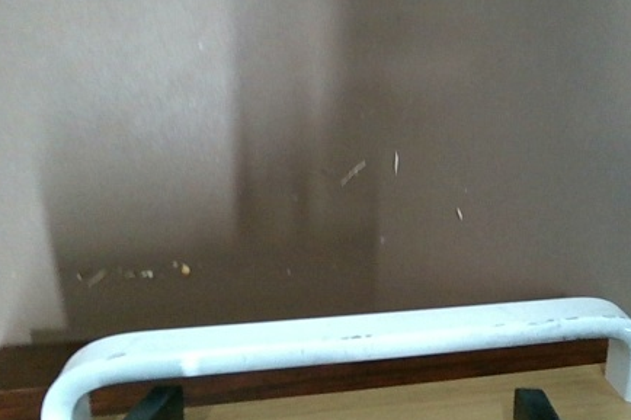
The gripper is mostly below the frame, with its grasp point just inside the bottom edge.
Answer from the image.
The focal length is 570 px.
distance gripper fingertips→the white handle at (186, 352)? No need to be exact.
5 centimeters away.
